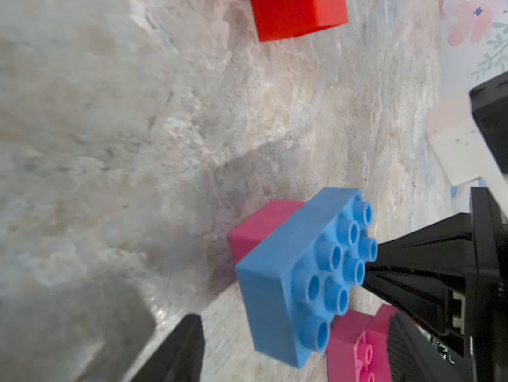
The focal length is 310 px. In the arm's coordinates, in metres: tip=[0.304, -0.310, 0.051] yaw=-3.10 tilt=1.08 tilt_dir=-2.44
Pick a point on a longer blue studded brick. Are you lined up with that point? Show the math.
Longer blue studded brick: at (299, 274)
Going straight down, the gripper lands at: (297, 324)
Error right in the image: about -0.001 m
Error up in the image: about 0.014 m
Image right, in the arm's axes = (cos(yaw), sin(yaw)) = (cos(-3.10), sin(-3.10)) = (-0.999, -0.042)
Image up, in the arm's axes = (-sin(yaw), cos(yaw)) = (0.042, -0.999)
Move = error right * image right + error up * image up = -0.001 * (-0.999, -0.042) + 0.014 * (0.042, -0.999) = (0.002, -0.014) m
Goal = tip + move = (0.304, -0.310) + (0.002, -0.014) = (0.306, -0.324) m
Length of the move = sqrt(0.002^2 + (-0.014)^2) = 0.014 m
Lined up (within 0.02 m)? 0.014 < 0.02, so yes
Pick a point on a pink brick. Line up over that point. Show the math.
Pink brick: at (273, 214)
Going straight down, the gripper lands at: (297, 324)
Error right in the image: about 0.020 m (as if seen from straight overhead; perspective puts the point's pixel left of the landing spot)
Error up in the image: about 0.027 m
Image right, in the arm's axes = (cos(yaw), sin(yaw)) = (cos(-3.10), sin(-3.10)) = (-0.999, -0.042)
Image up, in the arm's axes = (-sin(yaw), cos(yaw)) = (0.042, -0.999)
Move = error right * image right + error up * image up = 0.020 * (-0.999, -0.042) + 0.027 * (0.042, -0.999) = (-0.019, -0.028) m
Goal = tip + move = (0.304, -0.310) + (-0.019, -0.028) = (0.285, -0.338) m
Length of the move = sqrt((-0.019)^2 + (-0.028)^2) = 0.034 m
Lined up before moving (within 0.02 m)? 0.034 >= 0.02, so no
